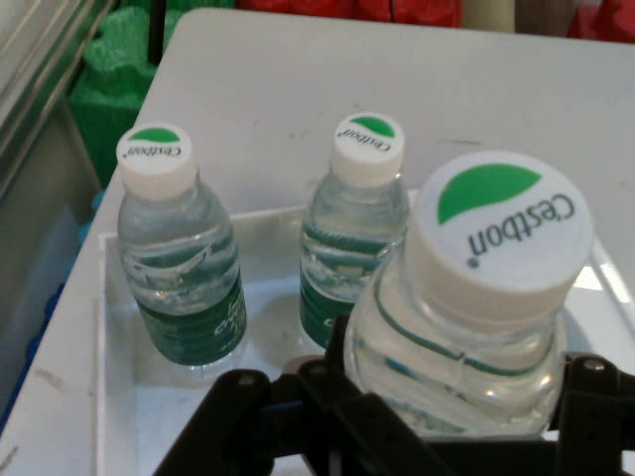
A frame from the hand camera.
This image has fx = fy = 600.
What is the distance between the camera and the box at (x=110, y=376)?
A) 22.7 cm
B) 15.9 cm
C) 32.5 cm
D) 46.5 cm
C)
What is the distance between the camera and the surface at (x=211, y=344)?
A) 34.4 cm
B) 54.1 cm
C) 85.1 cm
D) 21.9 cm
A)
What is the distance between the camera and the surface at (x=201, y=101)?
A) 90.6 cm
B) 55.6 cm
B)
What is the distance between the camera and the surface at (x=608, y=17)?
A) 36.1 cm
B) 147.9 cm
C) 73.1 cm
C)
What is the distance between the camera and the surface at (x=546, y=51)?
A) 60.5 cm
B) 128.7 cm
A)
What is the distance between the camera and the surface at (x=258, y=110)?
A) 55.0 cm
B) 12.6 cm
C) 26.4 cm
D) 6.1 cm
A)
